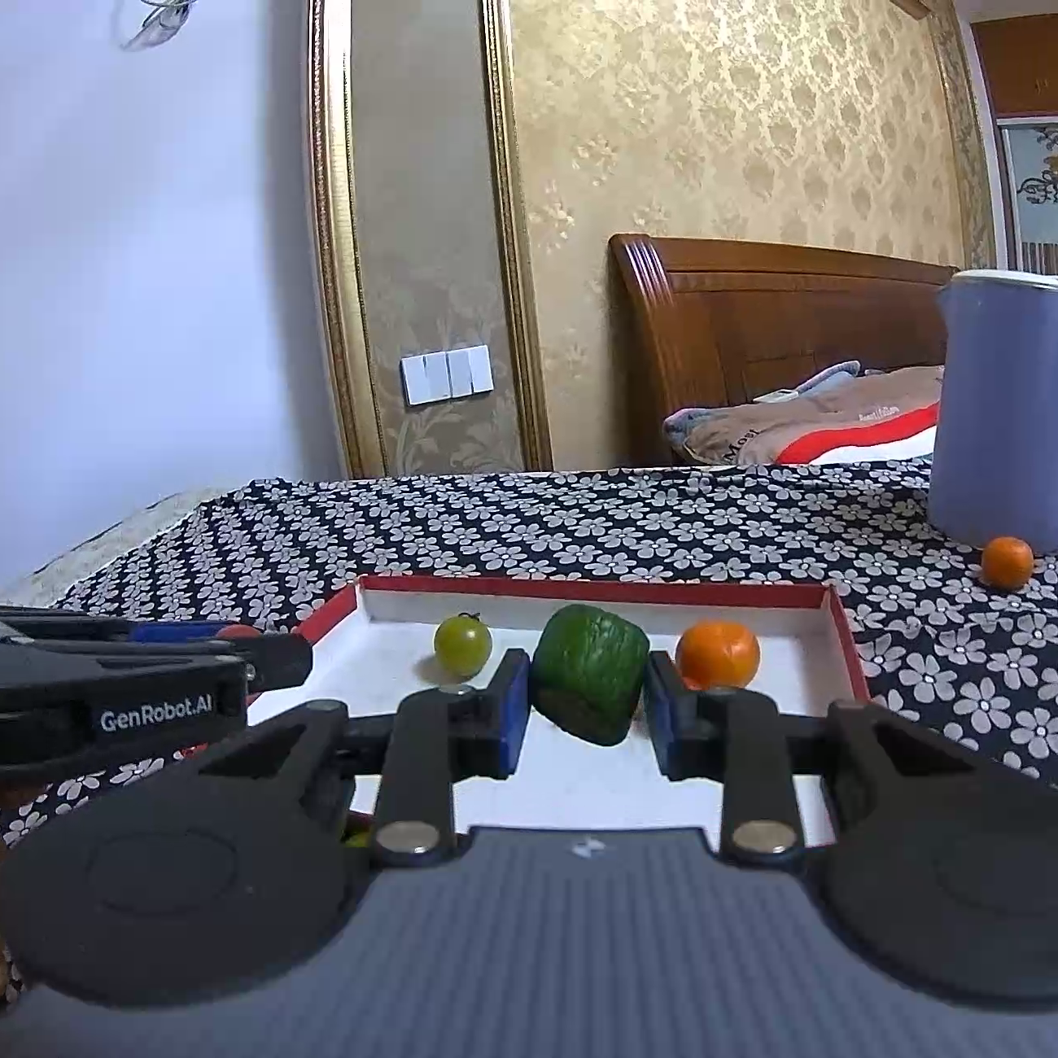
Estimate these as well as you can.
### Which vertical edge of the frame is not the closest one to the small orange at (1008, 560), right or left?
Left

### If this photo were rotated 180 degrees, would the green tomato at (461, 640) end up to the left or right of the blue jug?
Right

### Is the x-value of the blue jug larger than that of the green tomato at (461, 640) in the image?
Yes

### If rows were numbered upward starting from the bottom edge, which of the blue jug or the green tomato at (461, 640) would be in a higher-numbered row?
The blue jug

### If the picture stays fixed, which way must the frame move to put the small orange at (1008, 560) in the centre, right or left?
Right

